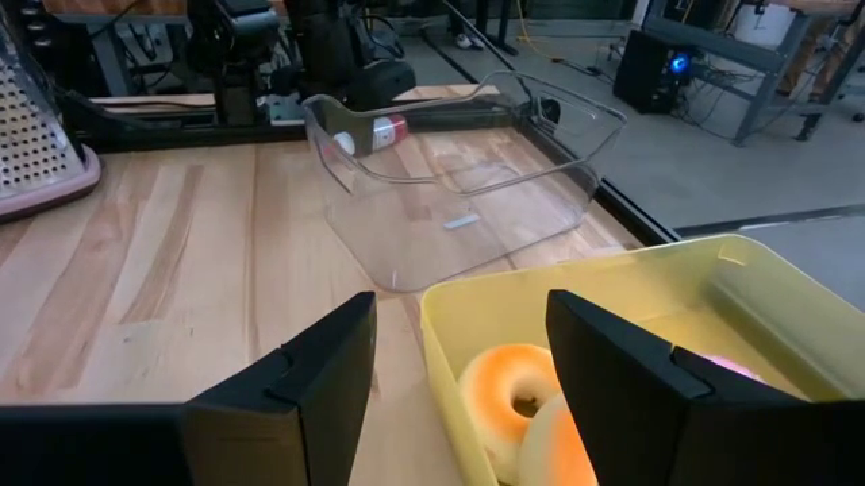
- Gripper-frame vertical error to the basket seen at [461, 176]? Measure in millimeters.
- Down by 53 mm.
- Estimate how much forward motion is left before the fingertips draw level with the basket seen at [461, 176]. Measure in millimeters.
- 405 mm.
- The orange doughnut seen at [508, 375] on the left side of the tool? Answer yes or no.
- No.
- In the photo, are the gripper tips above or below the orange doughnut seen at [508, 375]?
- Above.
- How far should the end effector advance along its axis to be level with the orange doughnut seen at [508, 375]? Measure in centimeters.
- 11.3 cm.
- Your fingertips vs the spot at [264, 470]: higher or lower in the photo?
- Higher.
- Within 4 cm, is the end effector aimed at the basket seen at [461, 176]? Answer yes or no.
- No.
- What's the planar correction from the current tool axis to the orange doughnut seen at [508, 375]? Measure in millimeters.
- Right by 34 mm / down by 106 mm.
